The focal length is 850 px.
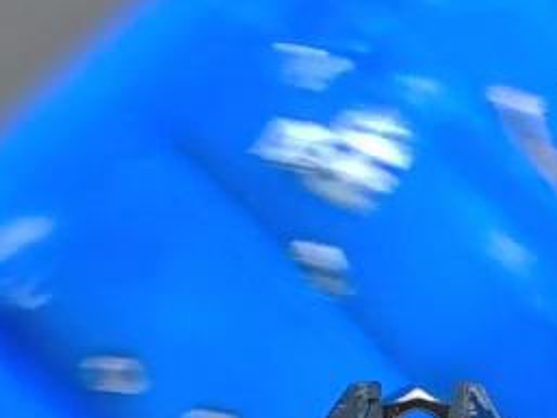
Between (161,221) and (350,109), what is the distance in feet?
0.275

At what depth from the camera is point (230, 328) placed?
32.0 cm

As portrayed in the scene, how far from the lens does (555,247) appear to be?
1.015 ft

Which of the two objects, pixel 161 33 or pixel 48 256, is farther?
pixel 48 256

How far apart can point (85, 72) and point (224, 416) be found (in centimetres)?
13.4

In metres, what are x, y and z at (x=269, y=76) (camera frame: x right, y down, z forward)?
(-0.002, -0.050, 0.335)

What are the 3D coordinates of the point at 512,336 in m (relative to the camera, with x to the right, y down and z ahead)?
(0.091, 0.050, 0.319)

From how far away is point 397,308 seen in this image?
321 millimetres

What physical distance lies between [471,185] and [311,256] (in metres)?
0.069

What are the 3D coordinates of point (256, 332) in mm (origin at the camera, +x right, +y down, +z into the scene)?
(-8, 47, 319)

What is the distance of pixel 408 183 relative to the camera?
0.330 meters

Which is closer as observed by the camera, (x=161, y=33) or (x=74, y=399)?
(x=161, y=33)

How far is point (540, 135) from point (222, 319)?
0.145m

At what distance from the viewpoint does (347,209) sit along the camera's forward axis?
32.8 cm

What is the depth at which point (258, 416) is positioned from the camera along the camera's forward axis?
314 millimetres

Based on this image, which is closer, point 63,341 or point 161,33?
point 161,33

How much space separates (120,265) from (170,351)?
0.121ft

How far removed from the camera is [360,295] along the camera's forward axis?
32.2 cm

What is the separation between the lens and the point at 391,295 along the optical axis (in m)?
0.322

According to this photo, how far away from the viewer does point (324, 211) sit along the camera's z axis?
32.8 cm

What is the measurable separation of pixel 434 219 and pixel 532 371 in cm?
7.1
